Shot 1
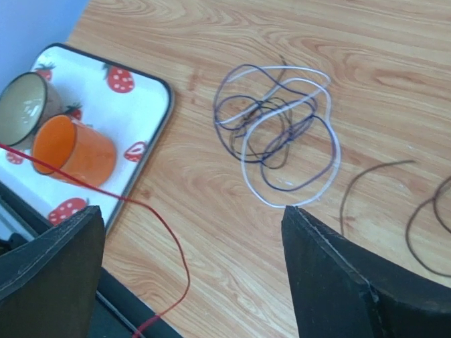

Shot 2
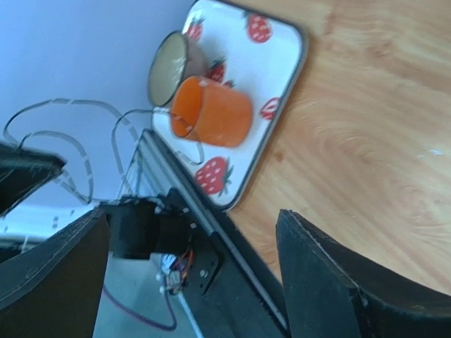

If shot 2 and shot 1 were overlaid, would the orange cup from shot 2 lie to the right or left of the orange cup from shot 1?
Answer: right
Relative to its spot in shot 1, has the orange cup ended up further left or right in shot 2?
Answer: right
